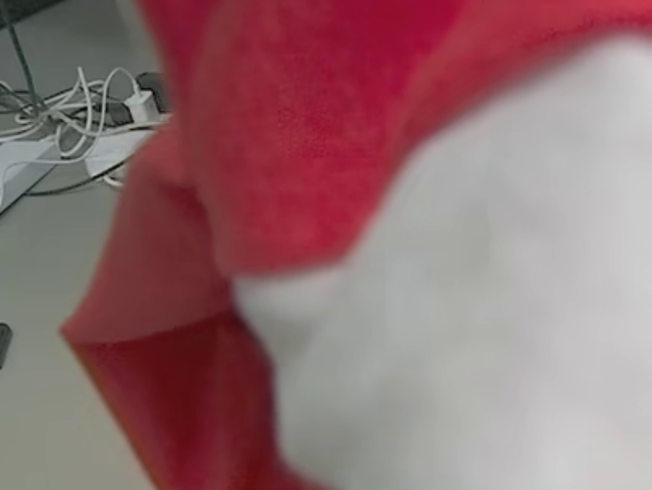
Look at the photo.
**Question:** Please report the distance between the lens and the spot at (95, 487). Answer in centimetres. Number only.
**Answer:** 77.6

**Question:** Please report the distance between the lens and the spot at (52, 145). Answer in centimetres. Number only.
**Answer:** 138.9

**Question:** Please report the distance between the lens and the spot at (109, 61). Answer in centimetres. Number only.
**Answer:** 174.7

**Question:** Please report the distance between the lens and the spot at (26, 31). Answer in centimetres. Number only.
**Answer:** 196.9

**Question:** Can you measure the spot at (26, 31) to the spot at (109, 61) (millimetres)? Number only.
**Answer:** 336

